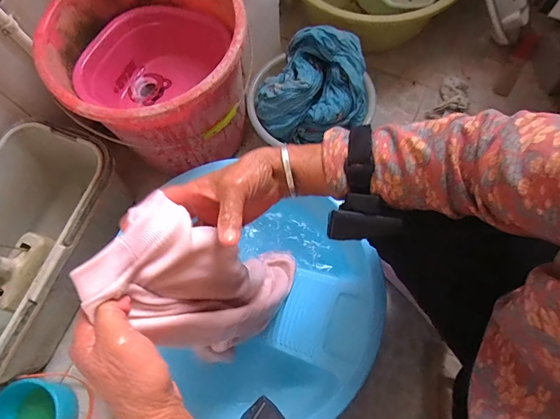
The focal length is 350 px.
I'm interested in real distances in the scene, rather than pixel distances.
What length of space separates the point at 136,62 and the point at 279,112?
330mm

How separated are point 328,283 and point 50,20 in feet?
2.238

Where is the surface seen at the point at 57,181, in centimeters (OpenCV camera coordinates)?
(-53.0, -6.7, 83.3)

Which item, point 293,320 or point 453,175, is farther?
point 293,320

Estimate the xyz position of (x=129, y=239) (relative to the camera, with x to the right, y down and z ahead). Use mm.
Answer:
(-127, 25, 294)

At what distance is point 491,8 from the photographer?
886 mm

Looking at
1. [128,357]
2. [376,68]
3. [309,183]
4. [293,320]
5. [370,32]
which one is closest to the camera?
[128,357]

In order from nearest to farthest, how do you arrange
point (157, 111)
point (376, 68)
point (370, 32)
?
point (157, 111), point (370, 32), point (376, 68)

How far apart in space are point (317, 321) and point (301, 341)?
4.4 cm

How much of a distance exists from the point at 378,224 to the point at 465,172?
0.089 m

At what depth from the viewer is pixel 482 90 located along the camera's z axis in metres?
0.933

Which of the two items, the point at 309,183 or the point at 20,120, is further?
the point at 20,120

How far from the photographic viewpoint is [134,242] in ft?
0.973

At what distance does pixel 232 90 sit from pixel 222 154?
184 millimetres

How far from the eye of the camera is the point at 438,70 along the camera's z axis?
0.962 metres

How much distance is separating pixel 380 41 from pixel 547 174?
31.95 inches

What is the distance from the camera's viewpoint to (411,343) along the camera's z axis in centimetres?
72.0

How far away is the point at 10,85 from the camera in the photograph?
68.7cm

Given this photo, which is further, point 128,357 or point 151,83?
point 151,83

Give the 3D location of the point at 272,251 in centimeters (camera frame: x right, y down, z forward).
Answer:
(-1.5, 8.5, 70.5)

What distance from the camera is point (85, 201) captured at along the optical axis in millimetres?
641

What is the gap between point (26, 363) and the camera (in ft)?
2.144

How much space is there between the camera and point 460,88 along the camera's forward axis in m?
0.897
